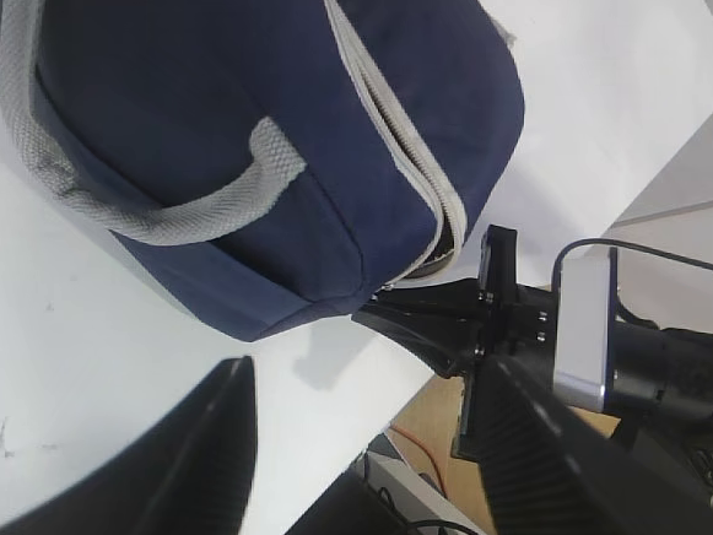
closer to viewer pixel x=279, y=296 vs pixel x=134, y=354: pixel x=279, y=296
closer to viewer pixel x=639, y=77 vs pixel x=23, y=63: pixel x=23, y=63
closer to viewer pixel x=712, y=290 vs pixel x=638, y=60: pixel x=638, y=60
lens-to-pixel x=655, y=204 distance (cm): 98.0
